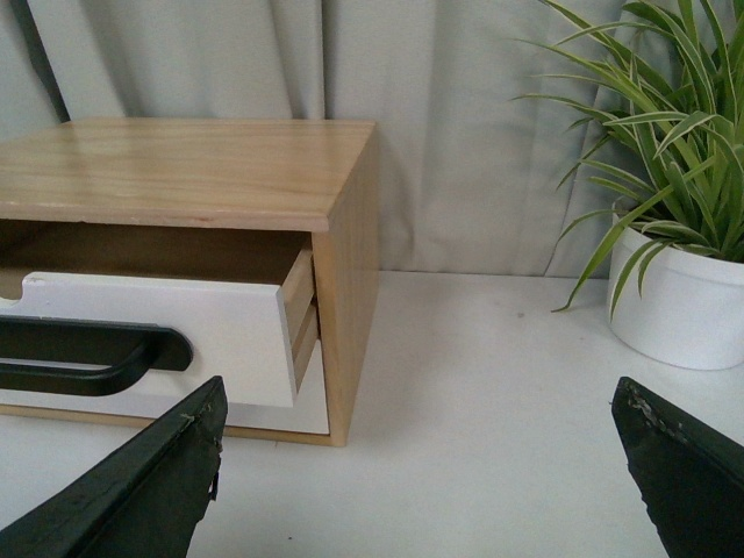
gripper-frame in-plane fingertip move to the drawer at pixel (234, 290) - left by 8 centimetres; down by 5 centimetres
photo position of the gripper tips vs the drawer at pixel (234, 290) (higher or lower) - lower
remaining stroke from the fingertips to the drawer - 12 centimetres
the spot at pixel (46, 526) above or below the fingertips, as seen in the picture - below
